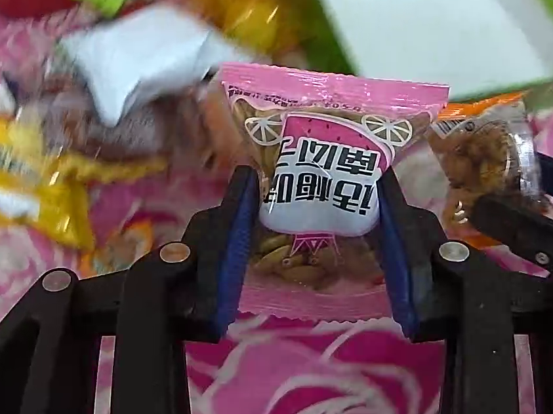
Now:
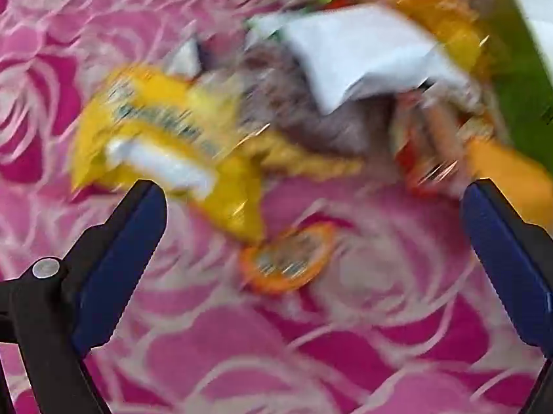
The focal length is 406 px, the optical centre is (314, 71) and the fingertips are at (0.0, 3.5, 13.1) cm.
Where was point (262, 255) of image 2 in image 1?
[95, 260]
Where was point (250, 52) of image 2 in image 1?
[49, 80]
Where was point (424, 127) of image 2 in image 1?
[200, 119]
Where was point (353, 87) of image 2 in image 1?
[131, 96]
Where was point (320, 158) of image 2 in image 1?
[120, 165]
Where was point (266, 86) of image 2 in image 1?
[59, 111]
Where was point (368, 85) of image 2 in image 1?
[147, 90]
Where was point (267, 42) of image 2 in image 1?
[63, 67]
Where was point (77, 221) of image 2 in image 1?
out of view
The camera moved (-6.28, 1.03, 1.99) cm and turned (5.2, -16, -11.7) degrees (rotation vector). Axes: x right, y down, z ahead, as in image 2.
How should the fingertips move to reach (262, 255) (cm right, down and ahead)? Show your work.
Same point in image 1: (95, 260)
Lens distortion: too large to triangulate
Depth ≈ 18.9 cm
Right of the camera ≈ -2.7 cm
Down from the camera ≈ 9.4 cm
Offset = (right, down, depth) - fingertips = (-2.7, 9.4, 18.9) - (0.0, 3.5, 13.1) = (-2.7, 5.9, 5.8) cm
Would closing now pinch that exact spot? no
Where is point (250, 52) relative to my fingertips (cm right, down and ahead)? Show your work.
Same point in image 1: (49, 80)
Lens distortion: too large to triangulate
Depth ≈ 22.2 cm
Right of the camera = (x - centre x) × depth / focal length = (250 - 314) × 22.2 / 406 = -3.5 cm
Down from the camera = (y - centre y) × depth / focal length = (52 - 71) × 22.2 / 406 = -1.0 cm
Offset = (right, down, depth) - fingertips = (-3.5, -1.0, 22.2) - (0.0, 3.5, 13.1) = (-3.5, -4.5, 9.1) cm
Would closing now pinch that exact spot? no
